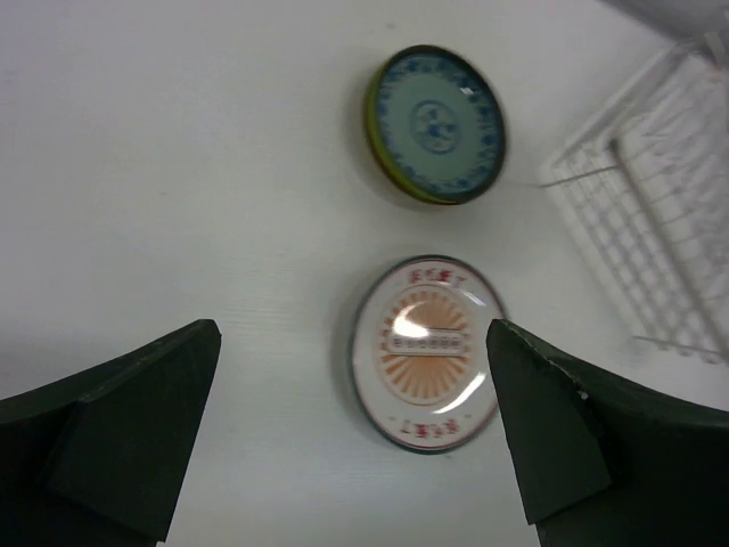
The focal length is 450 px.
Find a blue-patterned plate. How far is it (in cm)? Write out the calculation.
Pixel: (436, 133)
Edge pixels: (380, 71), (493, 183)
Size in the image = sqrt((493 - 380)^2 + (183 - 71)^2) = 159 px
True size: about 14.7 cm
Distance = focal length * true size / size in the image = 450 * 14.7 / 159 = 41.6 cm
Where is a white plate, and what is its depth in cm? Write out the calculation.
Pixel: (418, 361)
Edge pixels: (415, 450), (435, 255)
Size in the image = sqrt((435 - 415)^2 + (450 - 255)^2) = 196 px
True size: about 17.5 cm
Distance = focal length * true size / size in the image = 450 * 17.5 / 196 = 40.2 cm
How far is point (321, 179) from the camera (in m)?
0.39
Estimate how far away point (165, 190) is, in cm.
33.5
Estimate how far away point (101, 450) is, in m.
0.09
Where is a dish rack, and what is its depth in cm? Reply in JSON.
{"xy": [646, 143], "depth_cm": 60.2}
